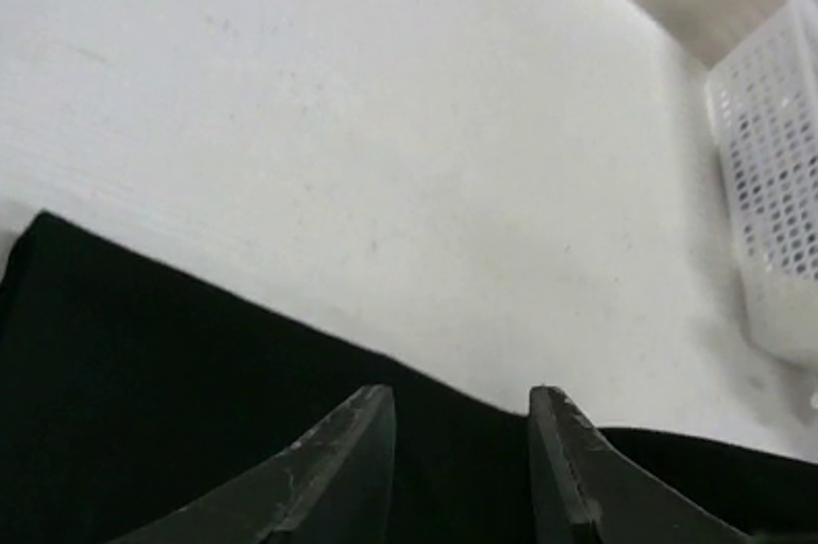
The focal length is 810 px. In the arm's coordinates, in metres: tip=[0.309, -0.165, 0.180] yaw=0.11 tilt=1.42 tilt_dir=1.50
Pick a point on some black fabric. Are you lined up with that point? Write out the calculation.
Black fabric: at (127, 385)
Where the gripper would land if lowered vertically: (77, 524)
Error right in the picture ≈ 0.005 m
Error up in the picture ≈ 0.047 m
Picture right, in the arm's axes = (cos(yaw), sin(yaw)) = (cos(0.11), sin(0.11)) = (0.994, 0.110)
Picture up, in the arm's axes = (-sin(yaw), cos(yaw)) = (-0.110, 0.994)
Move = error right × picture right + error up × picture up = 0.005 × (0.994, 0.110) + 0.047 × (-0.110, 0.994) = (0.000, 0.047) m
Target = tip + move = (0.309, -0.165) + (0.000, 0.047) = (0.309, -0.118) m
Distance to move = √(0.000² + 0.047²) = 0.047 m
Lined up (within 0.02 m)? 0.047 ≥ 0.02, so no
